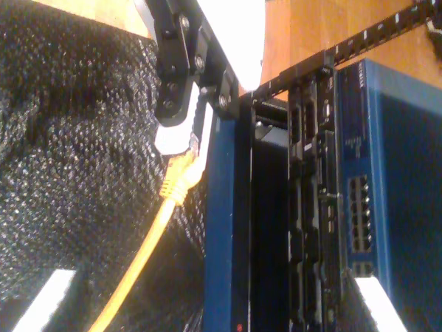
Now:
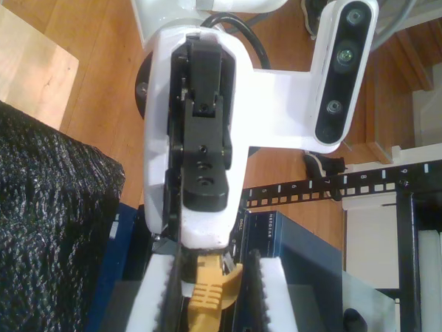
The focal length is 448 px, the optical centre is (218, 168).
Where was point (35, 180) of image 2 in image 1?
[132, 83]
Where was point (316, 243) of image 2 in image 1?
[422, 89]
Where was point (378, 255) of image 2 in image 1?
out of view
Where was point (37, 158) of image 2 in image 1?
[128, 63]
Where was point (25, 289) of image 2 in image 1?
[146, 178]
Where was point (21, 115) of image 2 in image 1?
[105, 26]
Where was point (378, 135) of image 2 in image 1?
out of view
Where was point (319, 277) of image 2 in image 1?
[430, 123]
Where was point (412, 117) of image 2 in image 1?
out of view
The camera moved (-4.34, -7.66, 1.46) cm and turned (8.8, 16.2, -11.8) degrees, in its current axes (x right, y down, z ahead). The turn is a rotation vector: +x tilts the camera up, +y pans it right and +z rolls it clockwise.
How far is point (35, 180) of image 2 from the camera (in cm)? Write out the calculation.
Same point in image 1: (132, 83)
Lens distortion: small
With the camera's turn undone = (132, 83) rotated by (-8.8, -16.2, 11.8) degrees = (8, 118)
Shift in y = 118 − 180 = -62 px
Pixels from centre = 118 − 168 = -50 px
Depth = (focal length × move down − pixels from centre × move ahead) ÷ shift = (448 × (-7.66) − (-50) × 1.46) ÷ (-62) = (-3431.68 − (-73)) ÷ (-62) = -3358.68 ÷ (-62) = 54.2 cm
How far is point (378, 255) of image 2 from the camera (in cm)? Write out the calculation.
Same point in image 1: out of view, so can't triangulate
Depth ≈ 303.6 cm
